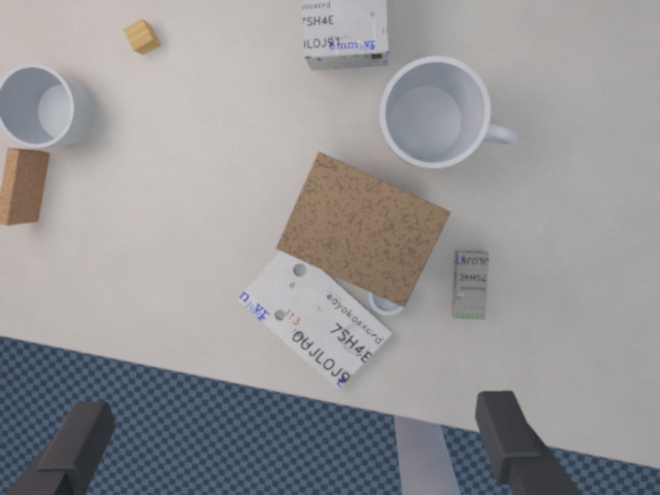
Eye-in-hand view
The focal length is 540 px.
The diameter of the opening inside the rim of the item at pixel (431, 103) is 7.7 centimeters.
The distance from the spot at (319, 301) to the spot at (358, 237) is 16.8 centimeters.
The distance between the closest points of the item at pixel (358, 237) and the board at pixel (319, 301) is 1.6 centimeters.
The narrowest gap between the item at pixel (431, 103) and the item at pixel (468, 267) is 8.1 centimeters.
